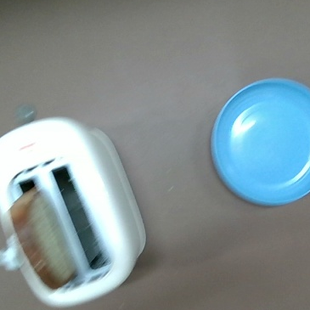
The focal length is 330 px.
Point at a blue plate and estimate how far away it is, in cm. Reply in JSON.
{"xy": [275, 140], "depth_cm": 53.9}
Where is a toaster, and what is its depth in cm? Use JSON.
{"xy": [71, 212], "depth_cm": 39.5}
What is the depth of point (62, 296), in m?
0.386
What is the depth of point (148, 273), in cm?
55.1
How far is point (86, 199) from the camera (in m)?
0.384
